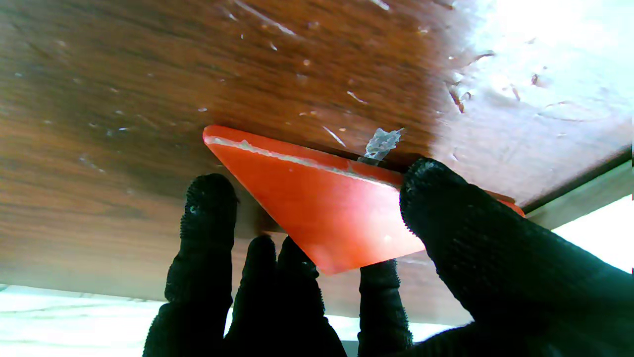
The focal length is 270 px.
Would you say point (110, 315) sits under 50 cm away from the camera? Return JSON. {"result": true}
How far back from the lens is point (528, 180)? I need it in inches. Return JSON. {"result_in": 4.1}
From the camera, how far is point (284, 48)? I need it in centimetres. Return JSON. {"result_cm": 6.5}
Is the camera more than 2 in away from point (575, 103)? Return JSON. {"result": true}
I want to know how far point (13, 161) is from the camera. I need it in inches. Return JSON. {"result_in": 4.3}
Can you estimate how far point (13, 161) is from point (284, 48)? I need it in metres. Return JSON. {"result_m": 0.127}
